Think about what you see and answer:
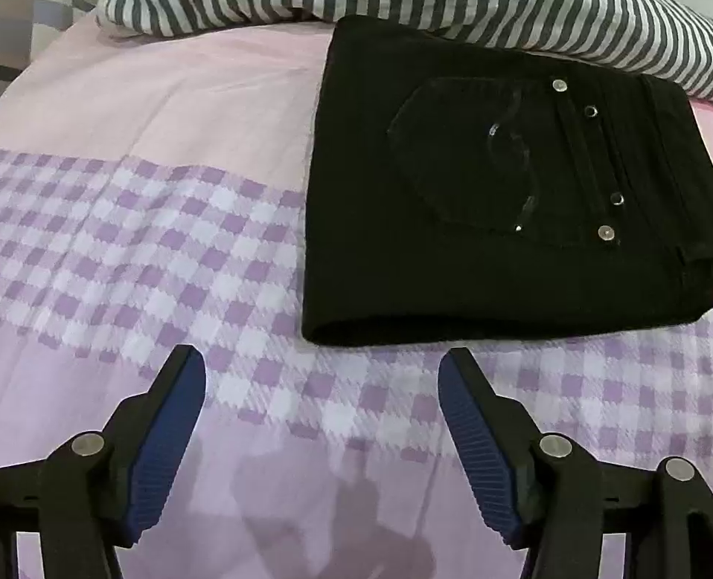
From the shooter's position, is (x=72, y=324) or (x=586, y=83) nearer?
(x=72, y=324)

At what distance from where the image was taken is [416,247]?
21.3 centimetres

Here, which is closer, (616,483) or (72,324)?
(616,483)

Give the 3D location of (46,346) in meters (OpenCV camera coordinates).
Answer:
(-0.163, 0.036, 0.202)

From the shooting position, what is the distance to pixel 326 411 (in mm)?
204

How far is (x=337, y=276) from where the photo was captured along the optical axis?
0.204m

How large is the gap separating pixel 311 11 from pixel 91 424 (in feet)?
1.086

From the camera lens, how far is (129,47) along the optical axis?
12.89 inches

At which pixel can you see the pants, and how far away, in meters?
(496, 192), 0.231 meters

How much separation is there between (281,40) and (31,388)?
0.311 meters

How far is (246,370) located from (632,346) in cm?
21.1

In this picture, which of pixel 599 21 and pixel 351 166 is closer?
pixel 351 166

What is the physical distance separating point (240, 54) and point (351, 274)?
0.232m

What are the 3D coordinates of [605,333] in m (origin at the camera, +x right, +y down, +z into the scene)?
(0.140, 0.028, 0.231)

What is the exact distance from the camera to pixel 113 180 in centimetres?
25.9

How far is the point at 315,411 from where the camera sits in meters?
0.204

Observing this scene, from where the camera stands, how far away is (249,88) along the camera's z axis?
30.6cm

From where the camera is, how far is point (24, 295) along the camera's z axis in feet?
0.708
